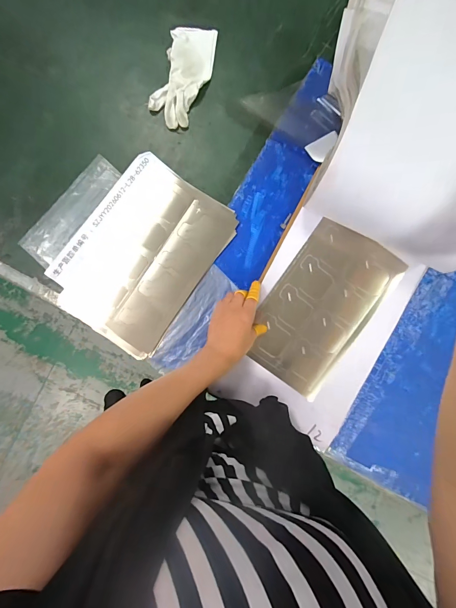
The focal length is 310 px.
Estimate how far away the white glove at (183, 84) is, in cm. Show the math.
Edge pixels: (200, 28), (169, 129)
Physical size ~ 18.9 cm
Apparent size = sqrt((200 - 169)**2 + (129 - 28)**2) = 106 px
Depth = focal length * physical size / apparent size = 310 * 18.9 / 106 = 55.3 cm
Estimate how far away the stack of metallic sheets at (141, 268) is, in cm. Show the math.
Edge pixels: (190, 184), (88, 326)
Physical size ~ 32.2 cm
Apparent size = sqrt((190 - 88)**2 + (326 - 184)**2) = 175 px
Depth = focal length * physical size / apparent size = 310 * 32.2 / 175 = 57.0 cm
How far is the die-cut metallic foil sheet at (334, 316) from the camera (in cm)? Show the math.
Edge pixels: (369, 239), (271, 374)
Physical size ~ 30.2 cm
Apparent size = sqrt((369 - 271)**2 + (374 - 239)**2) = 167 px
Depth = focal length * physical size / apparent size = 310 * 30.2 / 167 = 56.1 cm
